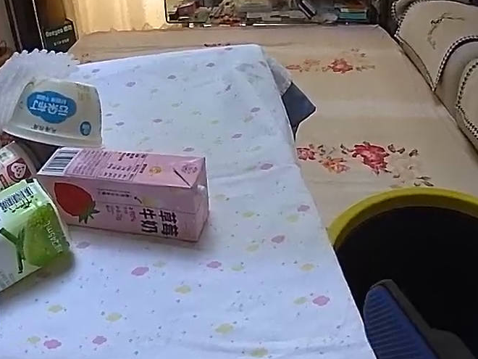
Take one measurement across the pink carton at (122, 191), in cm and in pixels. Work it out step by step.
Physical size ≈ 5.8 cm
Edges: (119, 231), (126, 151)
Size in the image = √((126 − 119)² + (231 − 151)²) = 80 px
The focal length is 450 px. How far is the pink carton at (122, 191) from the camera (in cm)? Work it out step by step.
Depth = focal length × physical size ÷ size in the image = 450 × 5.8 ÷ 80 = 32.6 cm
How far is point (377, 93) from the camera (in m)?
1.587
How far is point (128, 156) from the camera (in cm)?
31.8
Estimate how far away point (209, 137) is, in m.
0.423
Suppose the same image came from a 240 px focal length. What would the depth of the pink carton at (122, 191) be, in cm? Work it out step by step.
Depth = focal length × physical size ÷ size in the image = 240 × 5.8 ÷ 80 = 17.4 cm
